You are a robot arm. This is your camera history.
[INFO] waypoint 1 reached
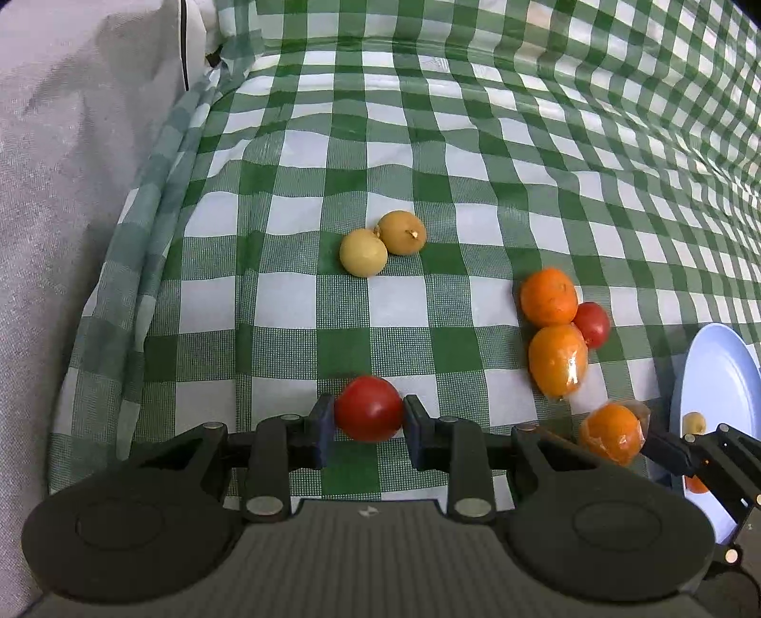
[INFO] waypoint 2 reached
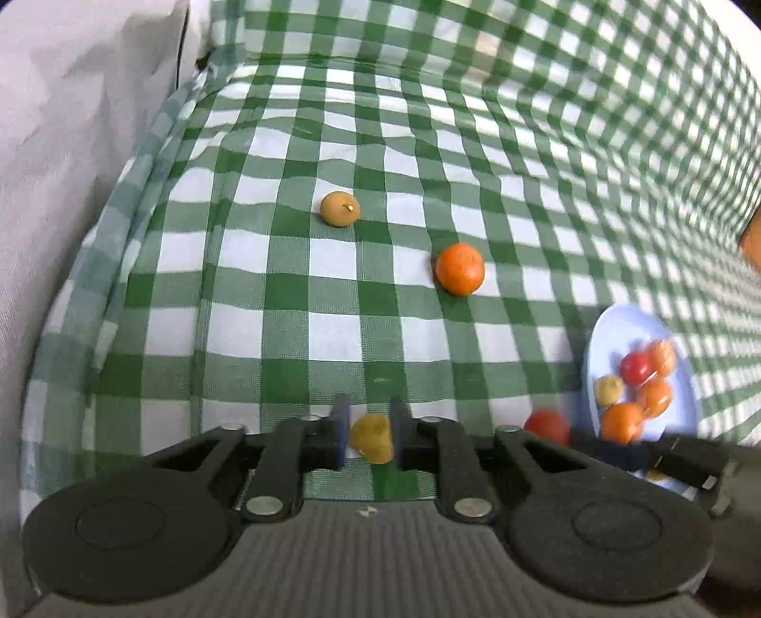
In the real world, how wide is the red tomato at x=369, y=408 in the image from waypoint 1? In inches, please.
~1.1in
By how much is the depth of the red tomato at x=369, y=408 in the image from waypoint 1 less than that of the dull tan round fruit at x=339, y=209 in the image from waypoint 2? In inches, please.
3.9in
